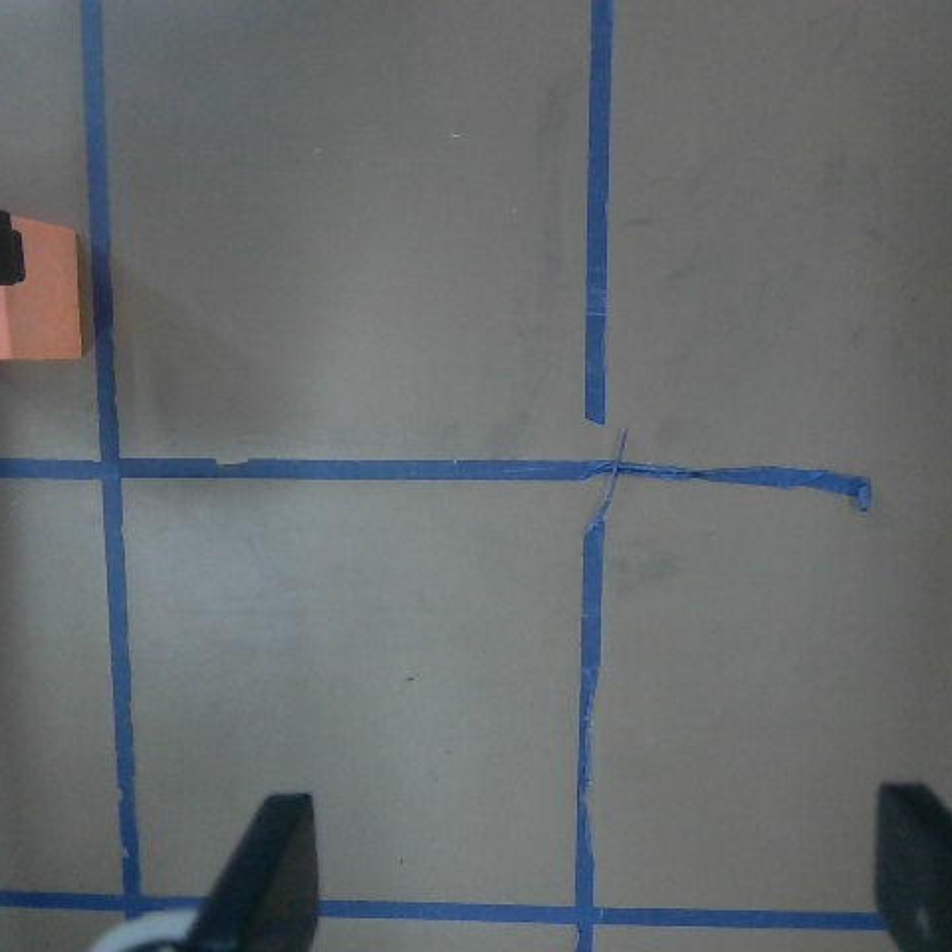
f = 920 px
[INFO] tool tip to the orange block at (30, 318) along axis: 26.9 centimetres
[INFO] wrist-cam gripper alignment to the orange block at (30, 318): Left 23.8 centimetres, then up 10.4 centimetres
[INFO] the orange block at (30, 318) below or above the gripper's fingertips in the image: Above
